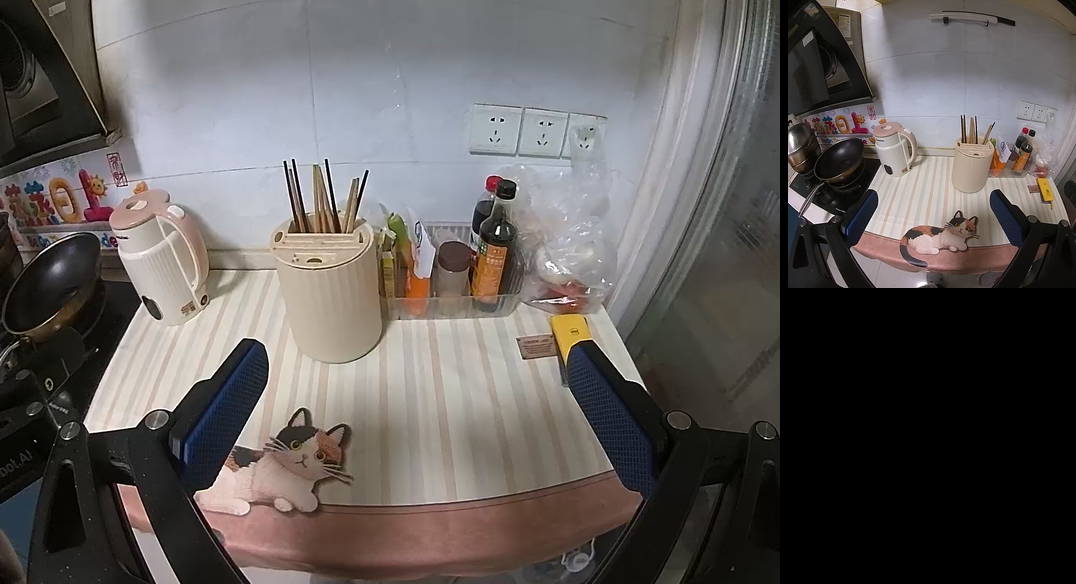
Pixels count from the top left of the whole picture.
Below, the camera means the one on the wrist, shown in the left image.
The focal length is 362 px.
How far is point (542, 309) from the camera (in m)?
0.647
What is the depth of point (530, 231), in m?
0.603
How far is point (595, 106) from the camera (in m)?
0.557
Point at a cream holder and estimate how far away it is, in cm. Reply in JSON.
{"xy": [329, 292], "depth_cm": 45.4}
